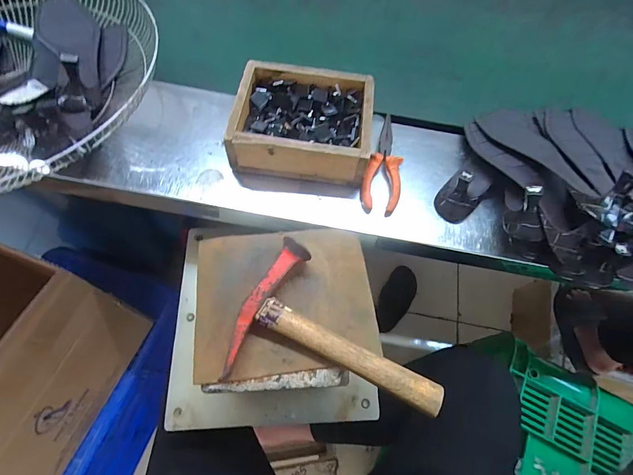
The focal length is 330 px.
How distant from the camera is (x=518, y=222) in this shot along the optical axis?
1.324 ft

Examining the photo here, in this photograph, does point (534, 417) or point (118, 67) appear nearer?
point (118, 67)

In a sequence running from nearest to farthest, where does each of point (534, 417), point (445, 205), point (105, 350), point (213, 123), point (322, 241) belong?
point (322, 241) < point (445, 205) < point (213, 123) < point (534, 417) < point (105, 350)

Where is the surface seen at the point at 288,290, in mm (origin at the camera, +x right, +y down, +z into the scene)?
(-30, 57, 360)

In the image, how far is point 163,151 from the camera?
46.5cm

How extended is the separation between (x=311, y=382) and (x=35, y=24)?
2.221ft

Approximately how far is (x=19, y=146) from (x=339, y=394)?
56.3 cm

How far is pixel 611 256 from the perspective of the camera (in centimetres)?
40.2

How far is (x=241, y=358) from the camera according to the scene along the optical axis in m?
0.331

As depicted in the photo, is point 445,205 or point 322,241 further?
point 445,205

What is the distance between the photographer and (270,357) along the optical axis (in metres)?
0.330

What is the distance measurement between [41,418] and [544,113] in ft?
3.255

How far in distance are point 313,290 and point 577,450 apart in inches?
21.21

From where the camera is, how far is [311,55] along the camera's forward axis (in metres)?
0.734

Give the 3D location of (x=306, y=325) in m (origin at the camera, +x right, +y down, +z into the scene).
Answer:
(-0.010, 0.086, 0.325)

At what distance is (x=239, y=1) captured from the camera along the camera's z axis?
68.0 cm

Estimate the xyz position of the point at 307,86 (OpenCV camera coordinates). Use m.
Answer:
(-0.012, -0.216, 0.478)

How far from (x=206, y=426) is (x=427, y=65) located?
29.55 inches

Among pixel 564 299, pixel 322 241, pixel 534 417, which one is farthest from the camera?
pixel 564 299

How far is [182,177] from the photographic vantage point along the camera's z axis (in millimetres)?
452

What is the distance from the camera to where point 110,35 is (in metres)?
0.529

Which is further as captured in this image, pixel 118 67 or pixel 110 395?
pixel 110 395

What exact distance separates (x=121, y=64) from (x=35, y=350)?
46.2cm
